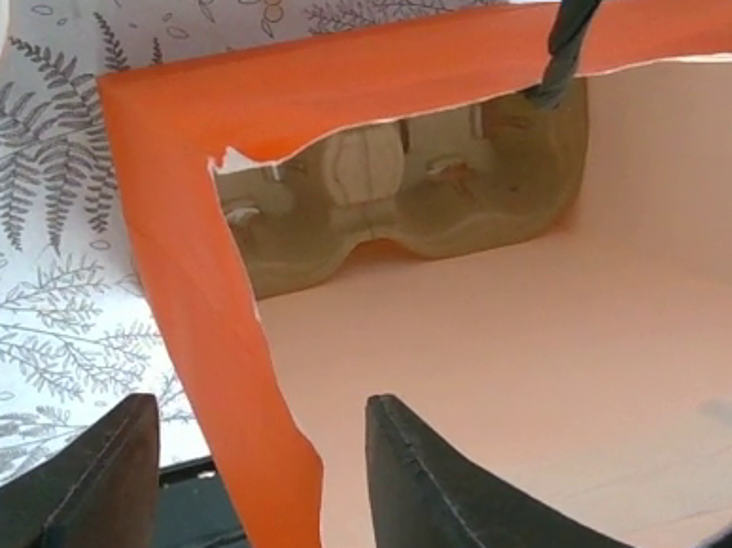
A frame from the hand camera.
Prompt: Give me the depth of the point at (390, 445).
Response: Around 117 millimetres.

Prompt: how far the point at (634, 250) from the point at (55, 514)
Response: About 326 millimetres, straight-line.

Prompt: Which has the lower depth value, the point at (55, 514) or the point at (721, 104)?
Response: That's the point at (55, 514).

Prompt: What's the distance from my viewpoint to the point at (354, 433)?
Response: Roughly 270 millimetres from the viewpoint.

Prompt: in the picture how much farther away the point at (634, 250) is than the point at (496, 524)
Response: Roughly 286 millimetres.

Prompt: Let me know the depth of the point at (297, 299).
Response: Roughly 384 millimetres from the viewpoint.

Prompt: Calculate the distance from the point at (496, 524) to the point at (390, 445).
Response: Roughly 33 millimetres.

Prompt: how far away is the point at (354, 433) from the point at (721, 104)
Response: ~181 millimetres

